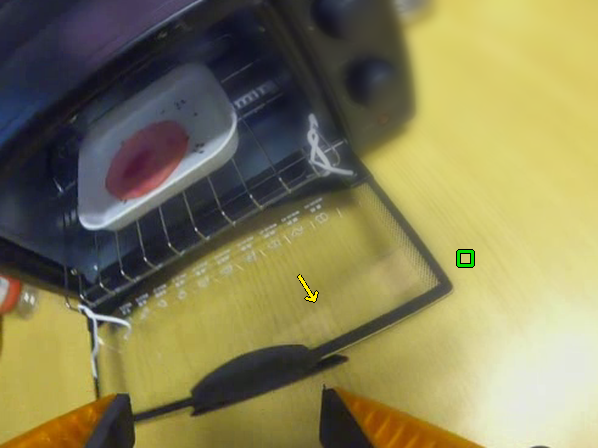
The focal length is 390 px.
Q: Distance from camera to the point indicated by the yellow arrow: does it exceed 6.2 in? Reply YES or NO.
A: YES
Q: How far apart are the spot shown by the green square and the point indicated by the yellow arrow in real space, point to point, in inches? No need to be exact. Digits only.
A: 4
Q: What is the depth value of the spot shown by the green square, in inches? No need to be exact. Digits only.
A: 10
